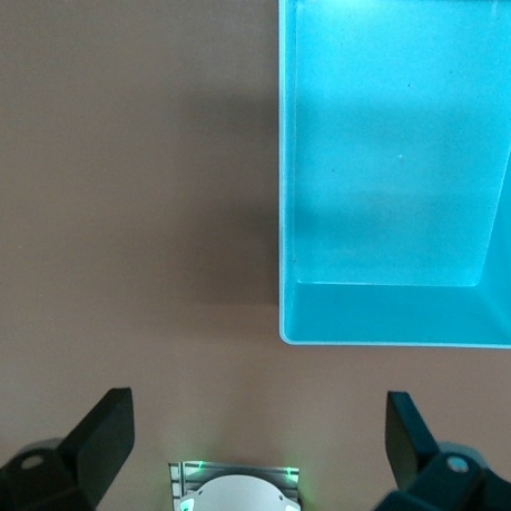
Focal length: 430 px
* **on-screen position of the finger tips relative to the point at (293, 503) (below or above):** above
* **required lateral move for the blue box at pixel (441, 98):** right
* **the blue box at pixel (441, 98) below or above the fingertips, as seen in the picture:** above
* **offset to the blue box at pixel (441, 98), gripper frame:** 15.8 cm right, then 17.2 cm up, then 27.2 cm forward
